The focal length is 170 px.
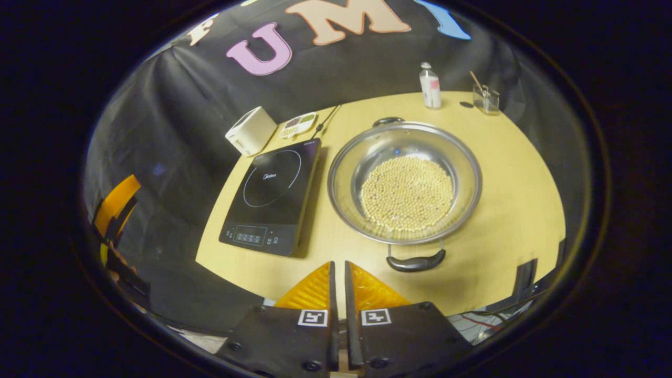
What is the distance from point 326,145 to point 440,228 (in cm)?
41.6

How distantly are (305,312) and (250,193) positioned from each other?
0.409 m

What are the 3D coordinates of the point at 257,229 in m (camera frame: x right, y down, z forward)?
(-0.164, 0.086, 0.317)

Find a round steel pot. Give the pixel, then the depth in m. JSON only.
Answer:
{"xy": [404, 181], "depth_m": 0.317}

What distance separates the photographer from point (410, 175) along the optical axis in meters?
0.320

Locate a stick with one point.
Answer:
[476, 81]

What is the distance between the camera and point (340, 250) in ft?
0.945

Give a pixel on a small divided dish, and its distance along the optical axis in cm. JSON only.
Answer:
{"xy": [297, 124], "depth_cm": 65.8}

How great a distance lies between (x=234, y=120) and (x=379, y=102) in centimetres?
77.7

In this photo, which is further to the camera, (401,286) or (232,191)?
(232,191)

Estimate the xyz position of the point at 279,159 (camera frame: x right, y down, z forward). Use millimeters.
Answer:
(-163, -110, 453)

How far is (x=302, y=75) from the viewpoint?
51.8cm

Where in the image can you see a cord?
(319, 128)

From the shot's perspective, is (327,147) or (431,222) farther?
(327,147)

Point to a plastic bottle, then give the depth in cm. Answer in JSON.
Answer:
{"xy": [429, 79], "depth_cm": 32.5}

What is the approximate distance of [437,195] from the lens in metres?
0.273

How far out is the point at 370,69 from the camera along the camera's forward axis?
0.456 metres

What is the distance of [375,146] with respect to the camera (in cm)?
34.0

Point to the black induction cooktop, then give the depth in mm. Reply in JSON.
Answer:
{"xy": [272, 195], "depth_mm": 364}

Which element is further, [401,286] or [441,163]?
[441,163]

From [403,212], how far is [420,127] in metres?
0.203

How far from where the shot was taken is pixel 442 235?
18.9 cm

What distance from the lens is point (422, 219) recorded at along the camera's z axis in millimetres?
259
